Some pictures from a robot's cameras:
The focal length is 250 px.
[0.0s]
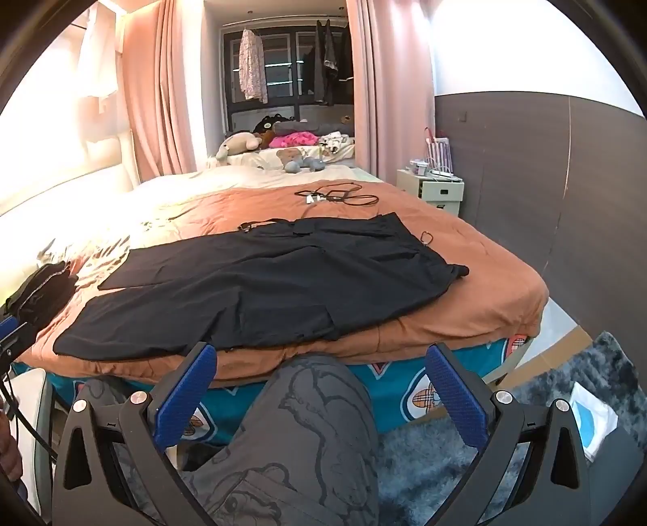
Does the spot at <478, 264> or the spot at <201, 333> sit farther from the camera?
spot at <478, 264>
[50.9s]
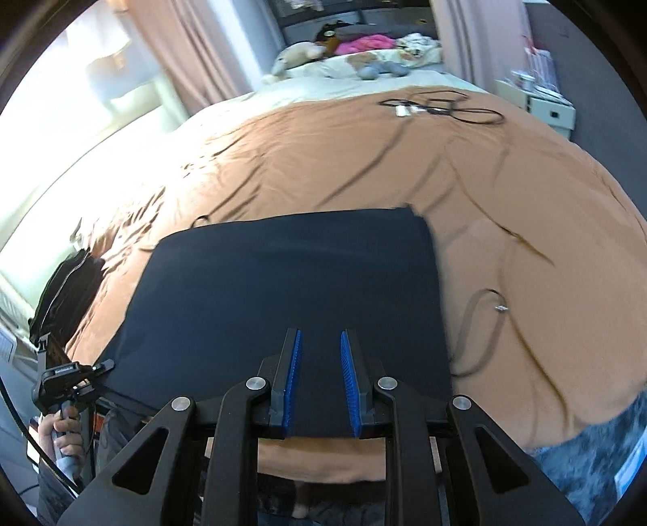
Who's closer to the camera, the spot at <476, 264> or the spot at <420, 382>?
spot at <420, 382>
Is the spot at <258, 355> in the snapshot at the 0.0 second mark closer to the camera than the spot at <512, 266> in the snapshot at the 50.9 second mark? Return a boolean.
False
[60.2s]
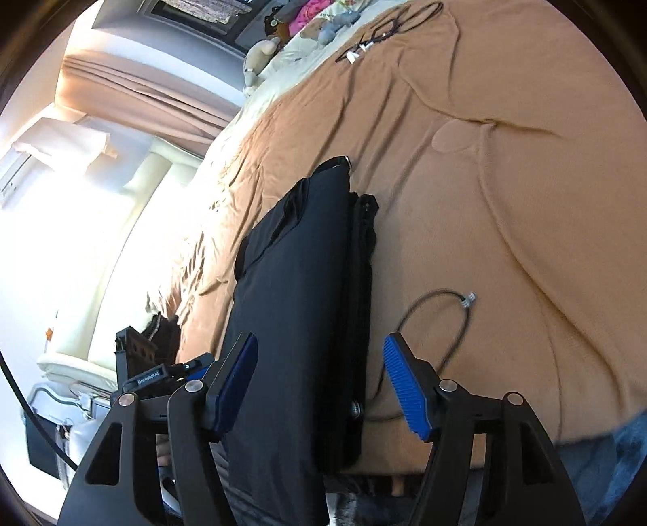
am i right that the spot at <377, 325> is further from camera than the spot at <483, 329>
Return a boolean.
True
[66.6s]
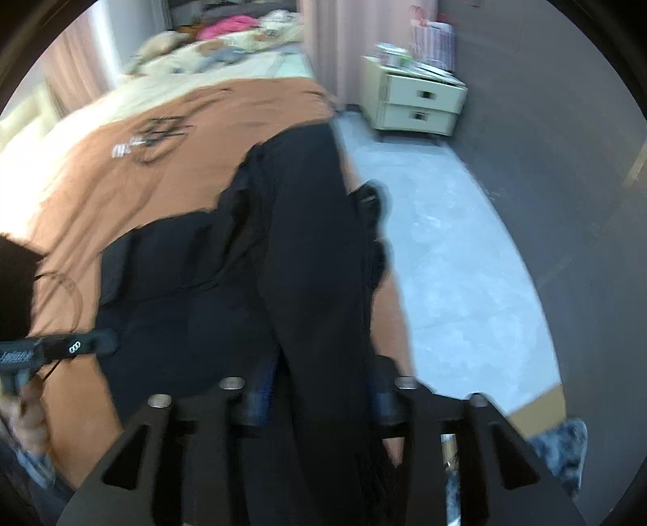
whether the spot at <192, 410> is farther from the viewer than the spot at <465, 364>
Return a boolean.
False
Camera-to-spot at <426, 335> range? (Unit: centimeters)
69.4
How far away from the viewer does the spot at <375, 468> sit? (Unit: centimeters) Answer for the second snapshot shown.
15.3
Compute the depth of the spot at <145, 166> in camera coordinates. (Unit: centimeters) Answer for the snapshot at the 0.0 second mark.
140.2
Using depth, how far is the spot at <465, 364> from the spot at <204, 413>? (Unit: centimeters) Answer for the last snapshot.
76.4
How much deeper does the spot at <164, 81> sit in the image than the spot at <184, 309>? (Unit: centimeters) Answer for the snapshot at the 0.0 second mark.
68.0
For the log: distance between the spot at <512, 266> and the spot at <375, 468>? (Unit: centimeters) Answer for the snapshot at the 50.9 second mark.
25.1
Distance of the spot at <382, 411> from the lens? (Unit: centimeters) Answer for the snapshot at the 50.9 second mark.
6.7
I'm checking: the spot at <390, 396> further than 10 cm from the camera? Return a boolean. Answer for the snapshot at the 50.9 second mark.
False
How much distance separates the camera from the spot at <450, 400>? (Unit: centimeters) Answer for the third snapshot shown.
6.8
